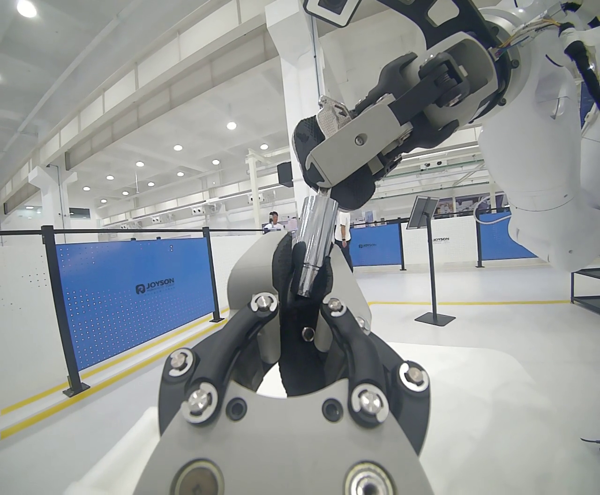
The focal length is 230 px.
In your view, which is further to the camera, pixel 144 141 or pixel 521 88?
pixel 144 141

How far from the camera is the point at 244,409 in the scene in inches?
2.47

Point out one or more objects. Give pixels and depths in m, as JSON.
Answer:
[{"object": "lock", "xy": [313, 243], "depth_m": 0.111}]

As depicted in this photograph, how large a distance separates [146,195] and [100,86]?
2.661 meters

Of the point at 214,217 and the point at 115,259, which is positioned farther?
the point at 214,217

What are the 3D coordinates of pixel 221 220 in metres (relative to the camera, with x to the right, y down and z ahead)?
(-1.765, -0.839, 5.987)

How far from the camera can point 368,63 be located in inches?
153.15

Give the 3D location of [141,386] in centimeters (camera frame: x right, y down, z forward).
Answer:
(-105.6, 98.1, 156.1)

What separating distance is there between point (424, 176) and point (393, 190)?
82.4 cm

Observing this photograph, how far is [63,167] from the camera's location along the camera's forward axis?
17.742 ft

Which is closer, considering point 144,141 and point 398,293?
point 398,293

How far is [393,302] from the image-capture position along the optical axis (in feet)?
9.484

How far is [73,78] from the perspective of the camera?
12.019 ft

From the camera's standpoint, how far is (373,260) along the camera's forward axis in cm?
519.2

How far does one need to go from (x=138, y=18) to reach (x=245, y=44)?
1713 millimetres

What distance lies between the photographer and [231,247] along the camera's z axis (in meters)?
3.191

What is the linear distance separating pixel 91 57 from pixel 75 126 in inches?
71.71

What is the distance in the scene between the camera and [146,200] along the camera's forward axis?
6.105 metres
